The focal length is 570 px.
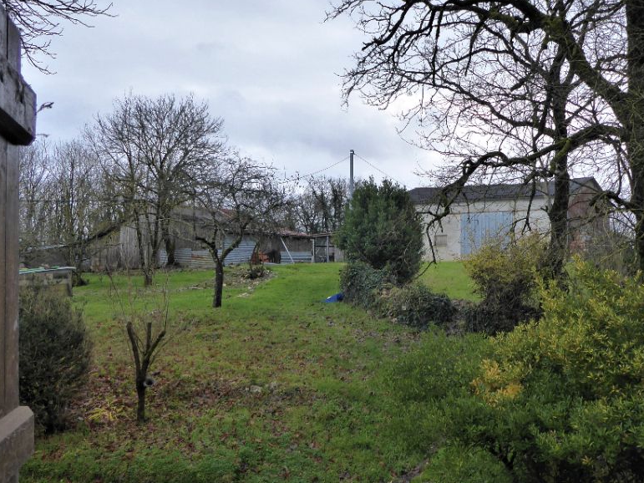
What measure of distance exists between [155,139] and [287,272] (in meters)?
7.43

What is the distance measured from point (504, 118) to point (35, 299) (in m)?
6.51

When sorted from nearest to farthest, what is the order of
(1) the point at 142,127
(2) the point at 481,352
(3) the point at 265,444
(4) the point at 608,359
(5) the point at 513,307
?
(4) the point at 608,359, (2) the point at 481,352, (3) the point at 265,444, (5) the point at 513,307, (1) the point at 142,127

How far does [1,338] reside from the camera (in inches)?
61.8

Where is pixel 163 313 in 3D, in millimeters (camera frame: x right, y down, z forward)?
(-2649, 1212, 9503)

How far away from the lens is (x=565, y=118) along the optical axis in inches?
275

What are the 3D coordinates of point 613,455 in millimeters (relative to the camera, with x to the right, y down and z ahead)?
(1411, 1032, 2661)

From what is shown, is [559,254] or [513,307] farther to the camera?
[513,307]

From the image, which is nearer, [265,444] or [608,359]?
[608,359]

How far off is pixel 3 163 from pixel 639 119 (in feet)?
18.8

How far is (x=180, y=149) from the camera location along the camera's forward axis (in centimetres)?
2266

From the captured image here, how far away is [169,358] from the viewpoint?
33.4 ft

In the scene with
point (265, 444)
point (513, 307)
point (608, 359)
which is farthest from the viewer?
point (513, 307)

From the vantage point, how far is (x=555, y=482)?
3.20 metres

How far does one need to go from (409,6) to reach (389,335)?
6572mm

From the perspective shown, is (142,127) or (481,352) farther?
(142,127)

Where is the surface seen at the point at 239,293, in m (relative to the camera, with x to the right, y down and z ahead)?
(-2.56, 1.63, 17.62)

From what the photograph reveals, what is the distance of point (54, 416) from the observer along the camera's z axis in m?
7.03

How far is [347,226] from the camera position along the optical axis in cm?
1668

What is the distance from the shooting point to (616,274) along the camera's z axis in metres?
3.72

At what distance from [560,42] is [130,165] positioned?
1902 centimetres

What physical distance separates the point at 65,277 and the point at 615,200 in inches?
634

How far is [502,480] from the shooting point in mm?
3520
